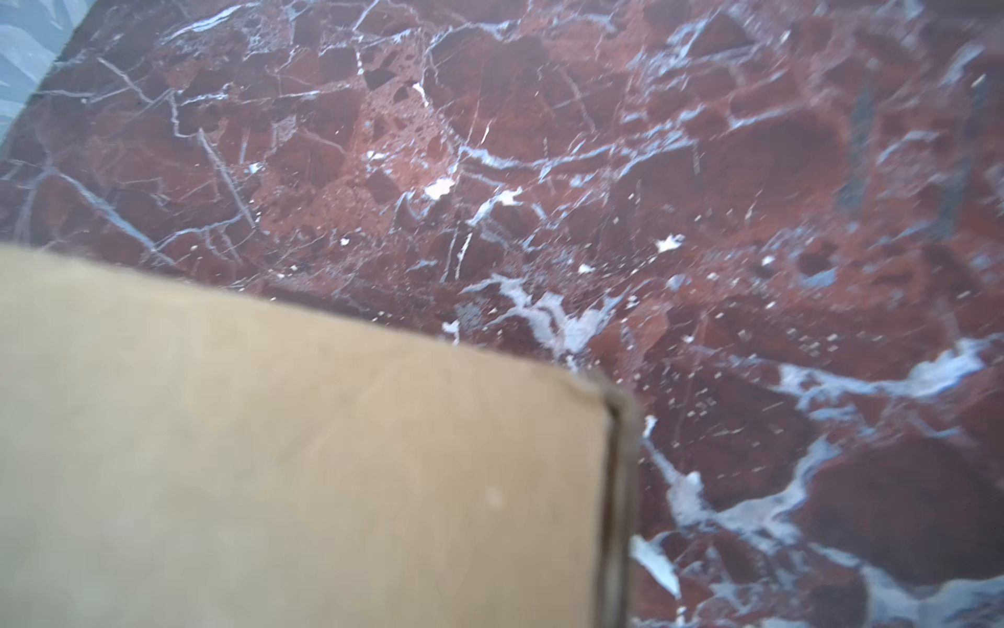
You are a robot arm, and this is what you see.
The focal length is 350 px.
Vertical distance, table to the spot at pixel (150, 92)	0.0 centimetres.
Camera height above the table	20.5 centimetres.
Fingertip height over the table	10.2 centimetres.
